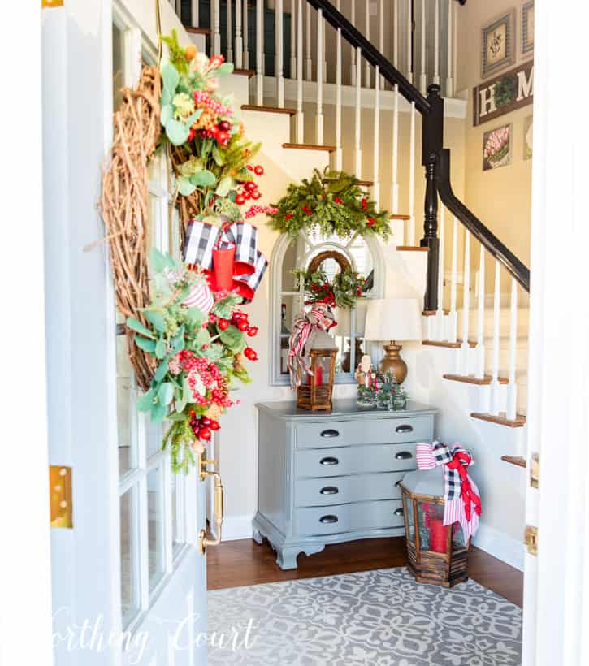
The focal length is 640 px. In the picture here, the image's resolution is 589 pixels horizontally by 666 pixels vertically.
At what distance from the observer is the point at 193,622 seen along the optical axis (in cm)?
174

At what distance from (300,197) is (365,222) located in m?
0.43

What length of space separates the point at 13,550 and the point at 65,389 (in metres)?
0.28

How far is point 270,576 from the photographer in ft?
11.2

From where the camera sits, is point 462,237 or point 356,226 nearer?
point 356,226

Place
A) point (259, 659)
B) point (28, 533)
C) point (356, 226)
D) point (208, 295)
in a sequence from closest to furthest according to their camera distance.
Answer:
point (28, 533) < point (208, 295) < point (259, 659) < point (356, 226)

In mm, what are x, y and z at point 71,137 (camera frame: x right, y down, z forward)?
(-393, -344, 1128)

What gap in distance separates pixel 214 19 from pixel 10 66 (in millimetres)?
3174

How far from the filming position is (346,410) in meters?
3.79

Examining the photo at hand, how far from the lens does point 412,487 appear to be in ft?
11.0

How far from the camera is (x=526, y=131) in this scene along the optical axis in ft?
15.6

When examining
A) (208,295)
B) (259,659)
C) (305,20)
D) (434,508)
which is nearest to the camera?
(208,295)

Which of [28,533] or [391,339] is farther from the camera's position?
[391,339]

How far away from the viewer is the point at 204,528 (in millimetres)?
1862

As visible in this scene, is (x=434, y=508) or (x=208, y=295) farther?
(x=434, y=508)

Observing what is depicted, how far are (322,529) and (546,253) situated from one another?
105 inches

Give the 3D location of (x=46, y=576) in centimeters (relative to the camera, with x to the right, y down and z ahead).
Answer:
(-41, 40, 106)

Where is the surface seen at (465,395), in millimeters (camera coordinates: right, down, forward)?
(989, 365, 3713)

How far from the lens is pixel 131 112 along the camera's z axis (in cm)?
115

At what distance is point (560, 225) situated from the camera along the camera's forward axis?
4.04 ft

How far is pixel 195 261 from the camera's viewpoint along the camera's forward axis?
129 centimetres

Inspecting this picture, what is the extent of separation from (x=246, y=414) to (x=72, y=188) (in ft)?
9.74

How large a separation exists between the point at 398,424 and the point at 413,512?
0.61 metres
